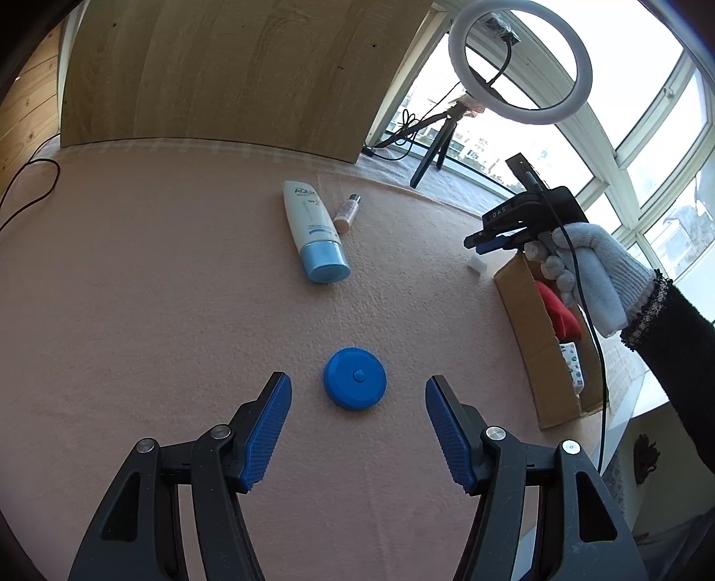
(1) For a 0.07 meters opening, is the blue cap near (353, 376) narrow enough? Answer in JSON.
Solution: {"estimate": true}
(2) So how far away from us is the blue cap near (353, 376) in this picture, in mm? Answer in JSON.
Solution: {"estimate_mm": 206}
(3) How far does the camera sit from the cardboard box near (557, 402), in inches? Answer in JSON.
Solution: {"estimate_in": 10.3}
